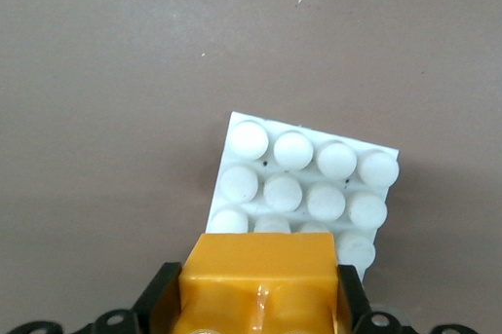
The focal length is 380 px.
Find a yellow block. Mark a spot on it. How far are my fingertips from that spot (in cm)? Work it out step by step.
Where the fingertips would meet: at (259, 281), depth ≈ 16.4 cm
Yellow block: at (252, 287), depth ≈ 14.0 cm
Ahead = object depth - fingertip depth = 14.0 - 16.4 = -2.4 cm
Right of the fingertips ≈ -0.1 cm
Down from the fingertips ≈ -0.7 cm
Distance = √(ahead² + right² + down²) = √((-2.4)² + (-0.1)² + (-0.7)²) = 2.5 cm
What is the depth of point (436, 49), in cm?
27.8
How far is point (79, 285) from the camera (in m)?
0.285
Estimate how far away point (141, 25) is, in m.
0.261
